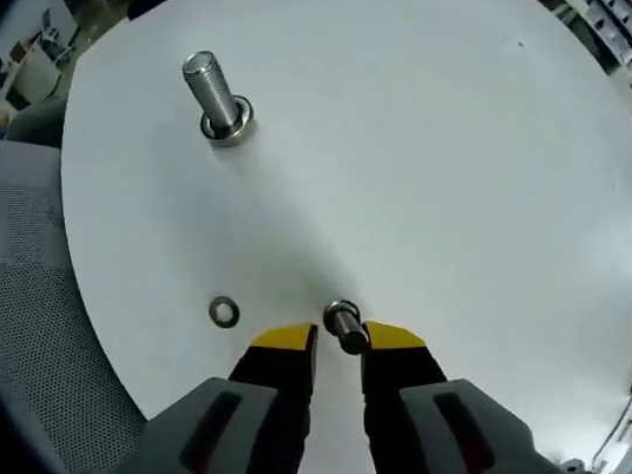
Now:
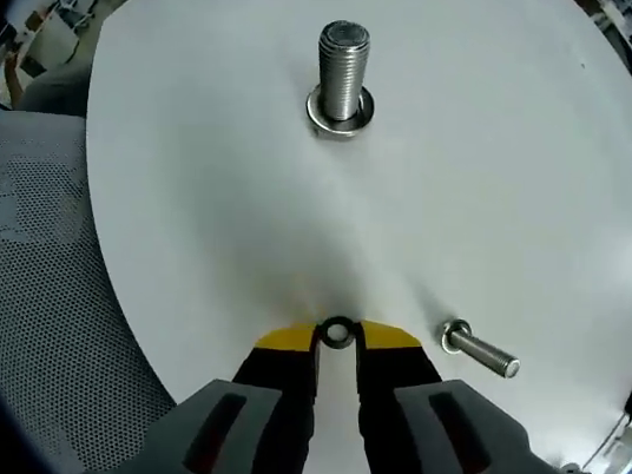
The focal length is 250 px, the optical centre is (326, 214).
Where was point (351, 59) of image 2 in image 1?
[207, 79]
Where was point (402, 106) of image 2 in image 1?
[290, 109]
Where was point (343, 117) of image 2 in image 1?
[227, 126]
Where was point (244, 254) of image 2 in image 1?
[161, 246]
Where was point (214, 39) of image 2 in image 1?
[152, 76]
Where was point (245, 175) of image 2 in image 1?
[164, 183]
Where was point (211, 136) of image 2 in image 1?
[143, 156]
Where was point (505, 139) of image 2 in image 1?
[404, 121]
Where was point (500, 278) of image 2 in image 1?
[405, 260]
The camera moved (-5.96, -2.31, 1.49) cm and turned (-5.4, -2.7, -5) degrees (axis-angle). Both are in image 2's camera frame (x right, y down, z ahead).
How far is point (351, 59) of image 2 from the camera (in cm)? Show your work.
Same point in image 1: (207, 79)
Lens distortion: too large to triangulate
Depth by eye ≈ 8.3 cm
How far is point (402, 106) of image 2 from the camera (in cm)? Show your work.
Same point in image 1: (290, 109)
Lens distortion: too large to triangulate
Depth by eye ≈ 14.5 cm
